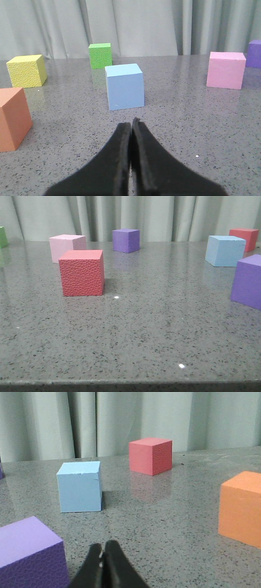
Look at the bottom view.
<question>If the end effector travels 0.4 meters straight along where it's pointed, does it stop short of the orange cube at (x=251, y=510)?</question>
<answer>nope</answer>
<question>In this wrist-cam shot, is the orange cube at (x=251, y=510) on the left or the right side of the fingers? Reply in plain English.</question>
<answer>Hmm, right.</answer>
